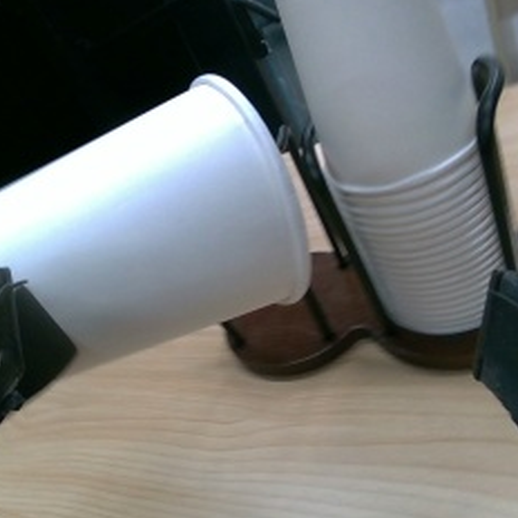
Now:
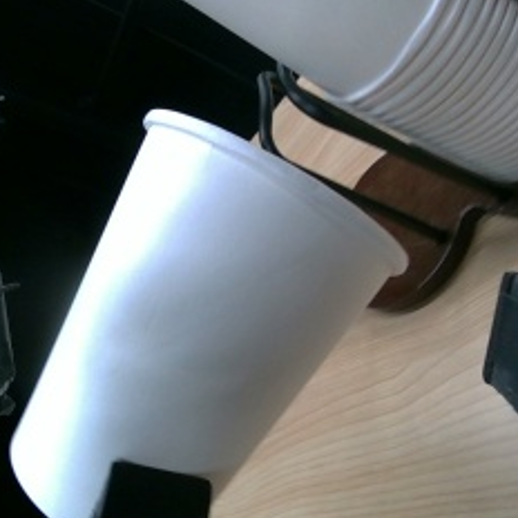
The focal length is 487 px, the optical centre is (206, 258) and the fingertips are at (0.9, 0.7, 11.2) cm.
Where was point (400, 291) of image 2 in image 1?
[271, 358]
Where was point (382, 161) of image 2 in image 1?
[322, 255]
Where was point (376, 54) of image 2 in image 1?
[385, 169]
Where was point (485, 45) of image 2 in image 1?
[452, 216]
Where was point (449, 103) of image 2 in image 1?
[405, 239]
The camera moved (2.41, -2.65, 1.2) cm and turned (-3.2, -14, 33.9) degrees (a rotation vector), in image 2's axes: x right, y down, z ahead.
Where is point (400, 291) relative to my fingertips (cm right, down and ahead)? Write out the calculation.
Same point in image 1: (271, 358)
Lens distortion: small
Without the rotation = (271, 358) rotated by (3.2, 14, -33.9) degrees = (432, 245)
Shift in y = 245 − 291 = -46 px
Pixels from centre = 245 − 258 = -13 px
Depth = (focal length × move down − pixels from centre × move ahead) ÷ shift = (487 × (-2.65) − (-13) × 1.2) ÷ (-46) = (-1290.55 − (-15.6)) ÷ (-46) = -1274.95 ÷ (-46) = 27.7 cm
Right of the camera = (x − centre x) × depth ÷ focal length = (400 − 206) × 27.7 ÷ 487 = 11.0 cm
Down from the camera = (y − centre y) × depth ÷ focal length = (291 − 258) × 27.7 ÷ 487 = 1.9 cm
From the fingertips = (right, down, depth) − fingertips = (11.0, 1.9, 27.7) − (0.9, 0.7, 11.2) = (10.1, 1.2, 16.5) cm
Between the fingers? no
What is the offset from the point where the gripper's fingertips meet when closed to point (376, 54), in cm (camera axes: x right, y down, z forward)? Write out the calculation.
Same point in image 1: (385, 169)
Lens distortion: small
Without the rotation = (385, 169) rotated by (3.2, 14, -33.9) degrees = (429, -3)
Shift in y = -3 − 54 = -57 px
Pixels from centre = -3 − 258 = -261 px
Depth = (focal length × move down − pixels from centre × move ahead) ÷ shift = (487 × (-2.65) − (-261) × 1.2) ÷ (-57) = (-1290.55 − (-313.2)) ÷ (-57) = -977.35 ÷ (-57) = 17.1 cm
Right of the camera = (x − centre x) × depth ÷ focal length = (376 − 206) × 17.1 ÷ 487 = 6.0 cm
Down from the camera = (y − centre y) × depth ÷ focal length = (54 − 258) × 17.1 ÷ 487 = -7.2 cm
From the fingertips = (right, down, depth) − fingertips = (6.0, -7.2, 17.1) − (0.9, 0.7, 11.2) = (5.1, -7.9, 5.9) cm
Between the fingers? no
